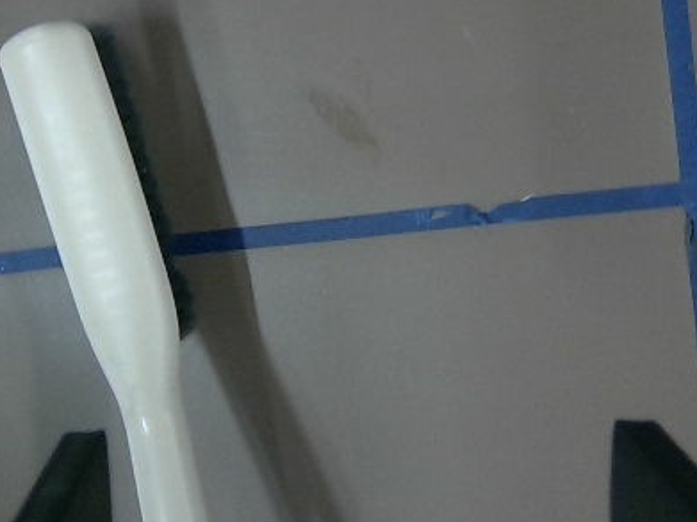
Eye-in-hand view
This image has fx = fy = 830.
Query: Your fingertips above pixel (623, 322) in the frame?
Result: No.
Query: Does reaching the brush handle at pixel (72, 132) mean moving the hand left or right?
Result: For the brush handle at pixel (72, 132), it's left.
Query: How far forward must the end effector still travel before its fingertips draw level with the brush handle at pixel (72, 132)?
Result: Estimated 0.168 m.
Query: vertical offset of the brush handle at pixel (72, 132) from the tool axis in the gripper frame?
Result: Shift 0.045 m up.
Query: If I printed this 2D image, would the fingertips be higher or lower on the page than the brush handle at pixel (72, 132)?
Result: The fingertips are lower in the 2D image.
